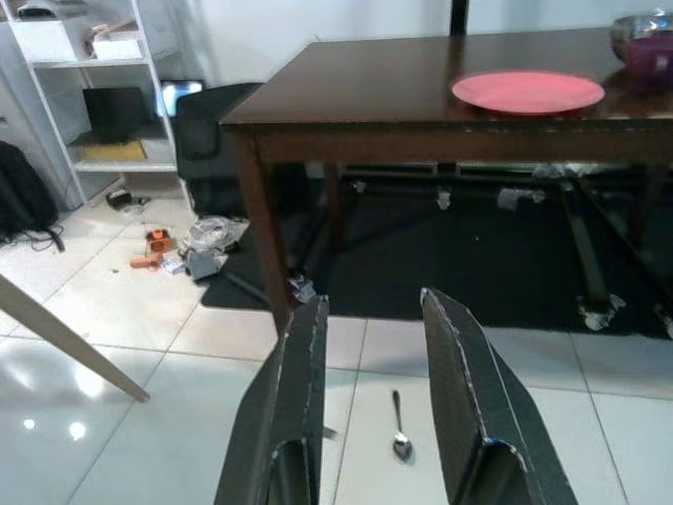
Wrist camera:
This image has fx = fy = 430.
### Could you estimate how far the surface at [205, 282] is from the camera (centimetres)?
131.7 centimetres

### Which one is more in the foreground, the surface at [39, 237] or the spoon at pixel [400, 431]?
the spoon at pixel [400, 431]

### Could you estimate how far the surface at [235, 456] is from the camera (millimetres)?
67 millimetres

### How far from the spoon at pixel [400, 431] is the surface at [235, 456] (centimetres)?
89.4 centimetres

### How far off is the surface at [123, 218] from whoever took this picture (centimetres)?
169.4 centimetres

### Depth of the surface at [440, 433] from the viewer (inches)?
3.2 inches

